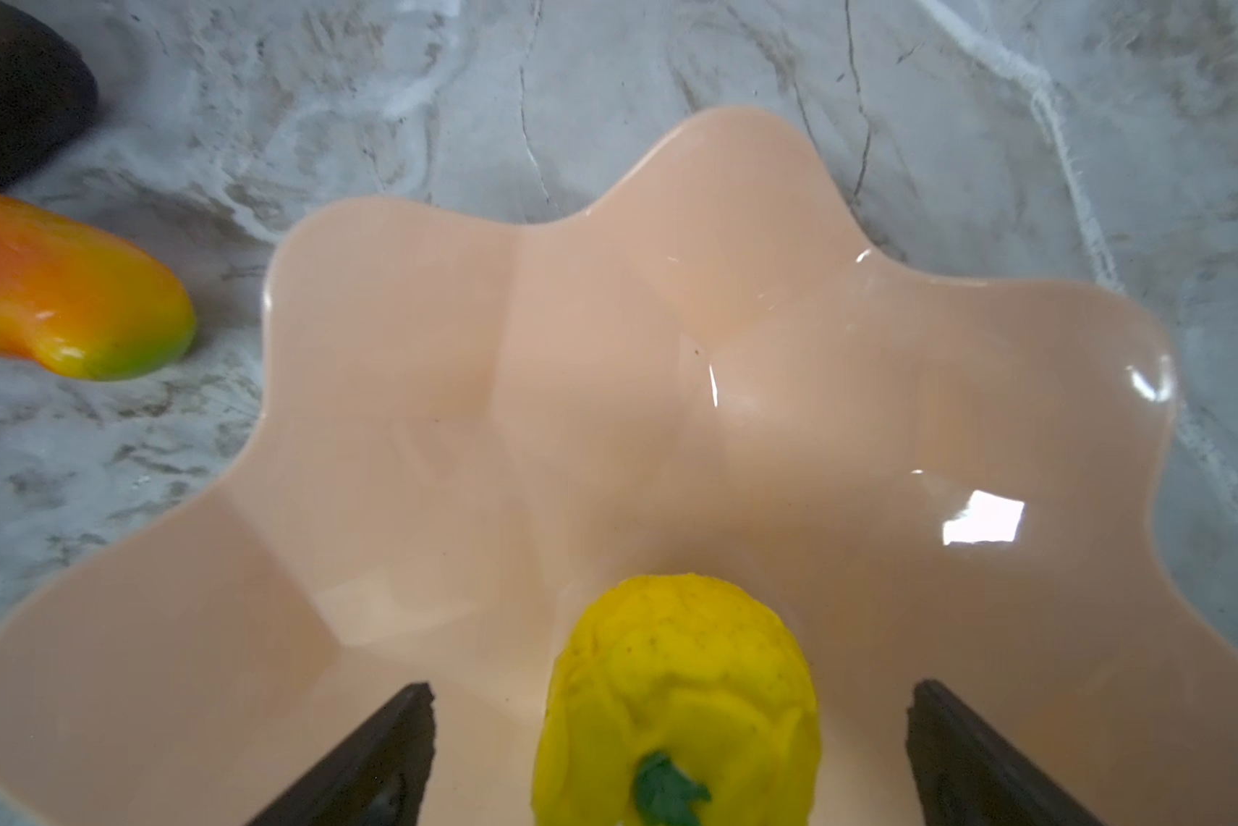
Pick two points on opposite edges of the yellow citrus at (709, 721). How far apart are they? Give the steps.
Real size ~ 5.4 cm
Endpoints: (544, 721), (819, 721)
Size in pixels = 819 - 544 = 275 px
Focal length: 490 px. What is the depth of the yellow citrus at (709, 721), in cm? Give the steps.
Depth = focal length * real size / size in pixels = 490 * 5.4 / 275 = 9.6 cm
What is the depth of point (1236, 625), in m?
0.157
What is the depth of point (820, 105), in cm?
19.2
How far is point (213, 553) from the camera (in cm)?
11.0
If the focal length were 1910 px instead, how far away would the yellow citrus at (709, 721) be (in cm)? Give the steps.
Depth = focal length * real size / size in pixels = 1910 * 5.4 / 275 = 37.5 cm
